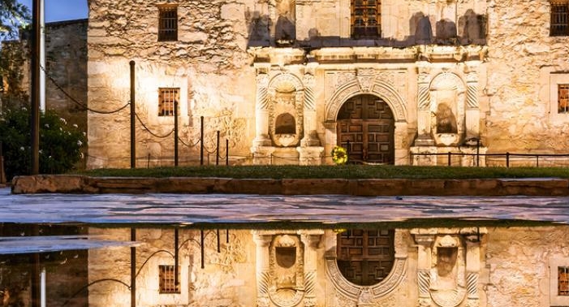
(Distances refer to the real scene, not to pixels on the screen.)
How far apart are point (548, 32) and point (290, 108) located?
25.0 feet

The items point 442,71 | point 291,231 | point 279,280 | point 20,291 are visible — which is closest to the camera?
point 20,291

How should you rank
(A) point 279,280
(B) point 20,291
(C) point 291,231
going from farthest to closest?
(C) point 291,231
(A) point 279,280
(B) point 20,291

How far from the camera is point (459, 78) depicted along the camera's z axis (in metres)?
23.3

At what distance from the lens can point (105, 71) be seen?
23999 millimetres

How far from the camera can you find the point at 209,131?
77.2ft

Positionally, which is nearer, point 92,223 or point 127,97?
point 92,223

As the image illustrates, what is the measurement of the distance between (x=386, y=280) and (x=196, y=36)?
70.2 feet

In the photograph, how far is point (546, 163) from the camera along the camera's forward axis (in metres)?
22.9

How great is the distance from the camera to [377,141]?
23755mm

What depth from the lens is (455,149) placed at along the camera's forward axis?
22.9 meters

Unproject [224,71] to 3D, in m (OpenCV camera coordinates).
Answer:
(-1.75, -2.40, 23.69)

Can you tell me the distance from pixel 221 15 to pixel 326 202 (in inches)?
649

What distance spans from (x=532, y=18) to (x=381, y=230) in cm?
2017

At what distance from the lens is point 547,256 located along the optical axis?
3.68 metres

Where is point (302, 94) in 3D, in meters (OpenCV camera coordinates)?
(0.51, -1.69, 23.46)

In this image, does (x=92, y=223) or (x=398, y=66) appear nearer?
(x=92, y=223)

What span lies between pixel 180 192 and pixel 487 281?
303 inches

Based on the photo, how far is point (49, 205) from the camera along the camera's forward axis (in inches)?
288

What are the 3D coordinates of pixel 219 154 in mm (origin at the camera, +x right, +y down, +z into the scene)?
(-1854, 32, 23259)

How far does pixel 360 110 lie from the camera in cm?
2384

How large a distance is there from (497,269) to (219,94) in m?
20.7

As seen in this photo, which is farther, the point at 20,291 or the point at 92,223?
the point at 92,223
